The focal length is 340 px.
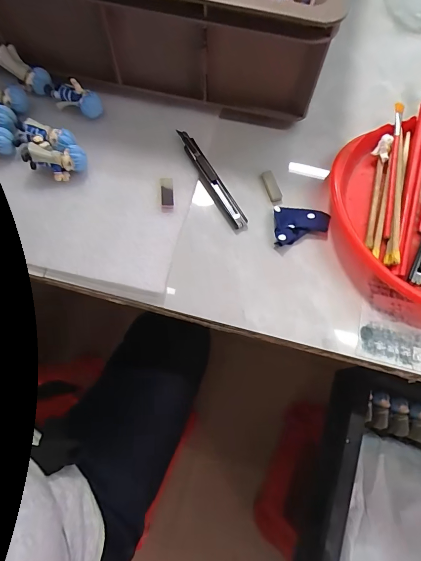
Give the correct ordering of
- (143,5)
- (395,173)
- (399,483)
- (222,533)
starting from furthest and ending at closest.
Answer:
(222,533) → (399,483) → (395,173) → (143,5)

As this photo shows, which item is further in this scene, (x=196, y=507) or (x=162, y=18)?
(x=196, y=507)

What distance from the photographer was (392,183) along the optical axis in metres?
0.375

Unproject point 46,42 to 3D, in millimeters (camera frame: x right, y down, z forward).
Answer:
(-187, -272, 387)

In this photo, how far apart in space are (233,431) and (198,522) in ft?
0.825

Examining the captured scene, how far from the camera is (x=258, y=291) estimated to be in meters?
0.347

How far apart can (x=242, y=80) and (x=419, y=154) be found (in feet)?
0.713

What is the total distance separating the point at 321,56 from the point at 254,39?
0.217 ft

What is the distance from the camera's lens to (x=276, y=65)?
1.087ft

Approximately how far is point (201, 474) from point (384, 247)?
0.910 m

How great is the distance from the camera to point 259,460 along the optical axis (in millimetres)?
992

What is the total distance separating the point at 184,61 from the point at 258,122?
10.9 cm

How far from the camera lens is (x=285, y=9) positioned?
0.295m

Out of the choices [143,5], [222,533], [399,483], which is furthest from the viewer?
[222,533]

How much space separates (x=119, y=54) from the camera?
388 millimetres

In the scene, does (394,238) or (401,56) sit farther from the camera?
(401,56)

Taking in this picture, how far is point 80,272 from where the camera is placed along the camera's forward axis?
343mm

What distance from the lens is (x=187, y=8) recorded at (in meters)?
0.312

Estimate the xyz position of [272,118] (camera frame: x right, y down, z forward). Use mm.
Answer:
(74, -195, 408)

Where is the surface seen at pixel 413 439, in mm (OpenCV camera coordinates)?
(294, 230, 491)

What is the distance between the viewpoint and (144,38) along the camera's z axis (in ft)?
1.175

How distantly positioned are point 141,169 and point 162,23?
0.471 ft

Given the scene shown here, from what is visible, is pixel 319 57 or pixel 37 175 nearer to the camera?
pixel 319 57
